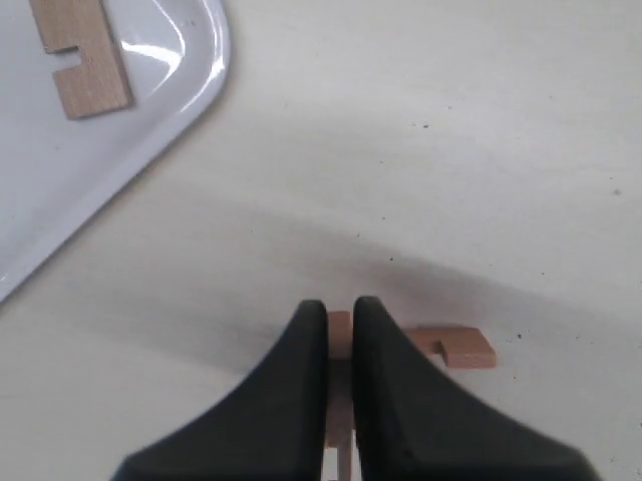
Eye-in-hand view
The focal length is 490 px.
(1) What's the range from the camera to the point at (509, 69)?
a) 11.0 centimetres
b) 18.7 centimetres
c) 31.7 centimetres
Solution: b) 18.7 centimetres
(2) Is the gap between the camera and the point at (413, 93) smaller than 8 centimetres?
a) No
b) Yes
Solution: a) No
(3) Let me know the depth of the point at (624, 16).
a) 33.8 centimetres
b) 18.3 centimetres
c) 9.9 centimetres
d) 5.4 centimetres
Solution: b) 18.3 centimetres
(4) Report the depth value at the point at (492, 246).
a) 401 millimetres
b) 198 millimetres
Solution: b) 198 millimetres
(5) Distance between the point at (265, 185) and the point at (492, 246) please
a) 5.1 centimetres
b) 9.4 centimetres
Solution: b) 9.4 centimetres
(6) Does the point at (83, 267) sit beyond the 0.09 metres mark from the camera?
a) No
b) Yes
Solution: b) Yes
